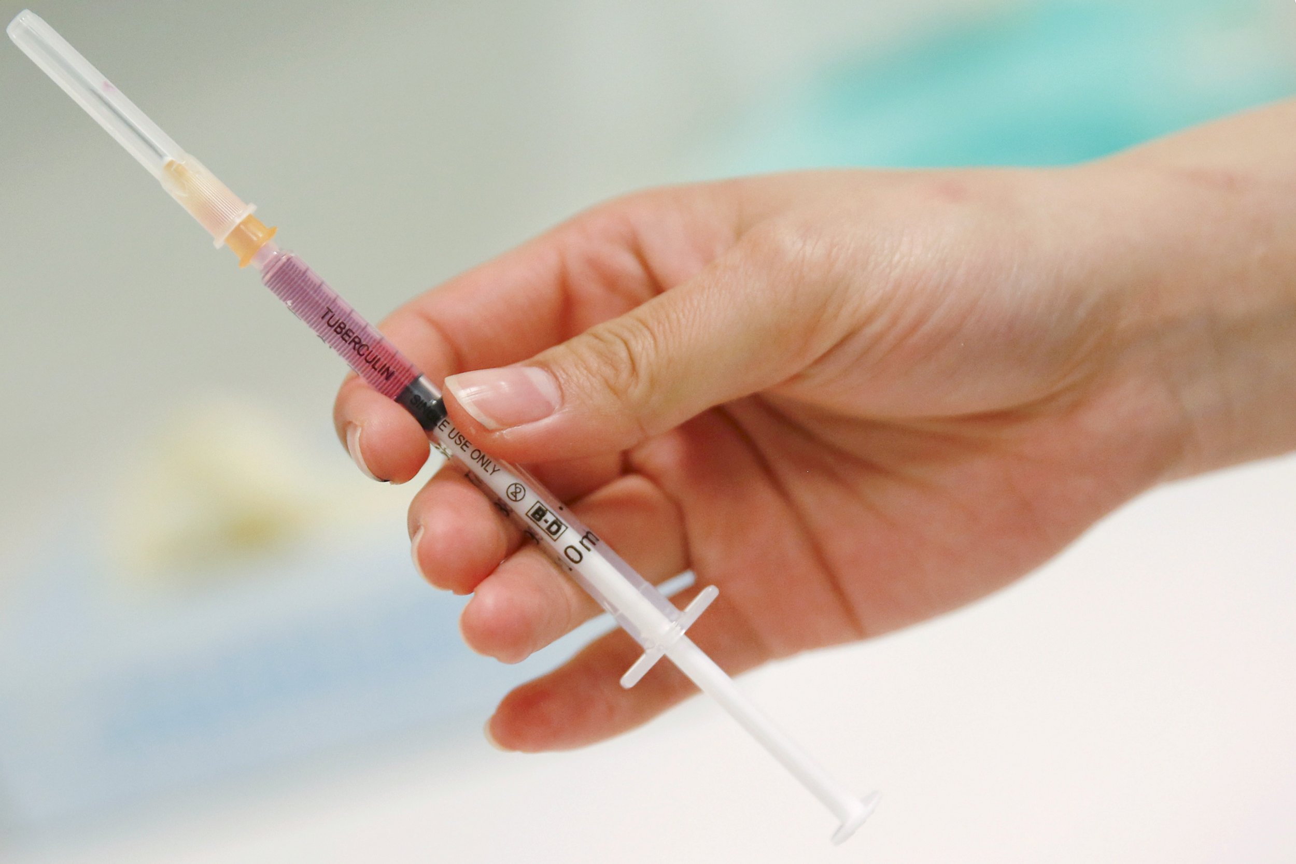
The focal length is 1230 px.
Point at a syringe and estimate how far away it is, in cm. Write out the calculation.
Location: (429, 412)
Edges: (14, 24), (863, 820)
Apparent size = sqrt((863 - 14)**2 + (820 - 24)**2) = 1164 px
Actual size ~ 17.0 cm
Depth = focal length * actual size / apparent size = 1230 * 17.0 / 1164 = 18.0 cm
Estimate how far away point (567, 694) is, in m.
0.208
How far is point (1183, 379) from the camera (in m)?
0.221
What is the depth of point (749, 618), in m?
0.219
